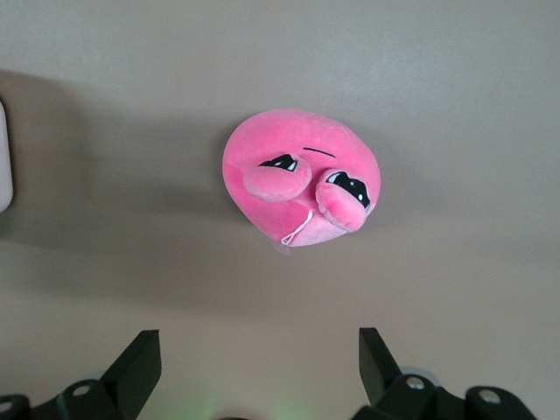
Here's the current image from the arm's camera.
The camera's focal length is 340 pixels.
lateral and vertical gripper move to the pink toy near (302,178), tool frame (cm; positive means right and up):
3, 7
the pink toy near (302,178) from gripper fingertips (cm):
15
